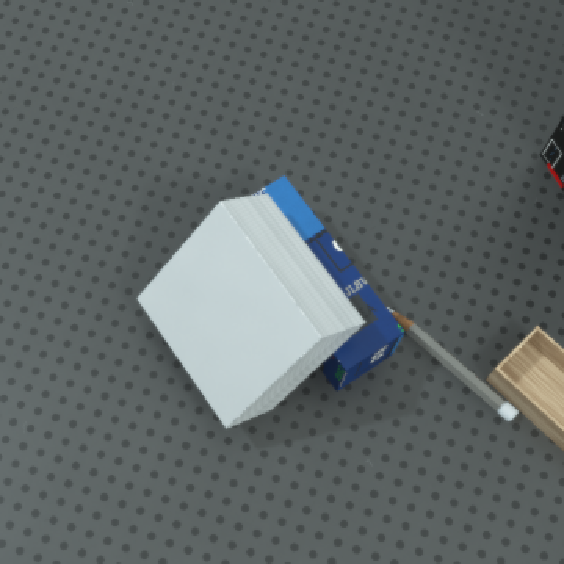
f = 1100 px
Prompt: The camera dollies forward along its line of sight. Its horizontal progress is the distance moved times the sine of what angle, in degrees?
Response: approximately 22 deg

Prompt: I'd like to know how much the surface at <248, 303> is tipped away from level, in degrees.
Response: approximately 49 deg

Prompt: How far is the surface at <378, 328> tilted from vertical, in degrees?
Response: approximately 90 deg

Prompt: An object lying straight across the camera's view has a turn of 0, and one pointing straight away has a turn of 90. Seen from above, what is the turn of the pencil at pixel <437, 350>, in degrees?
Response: approximately 43 deg

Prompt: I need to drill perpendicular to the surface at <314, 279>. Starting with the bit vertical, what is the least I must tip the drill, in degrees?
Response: approximately 41 deg

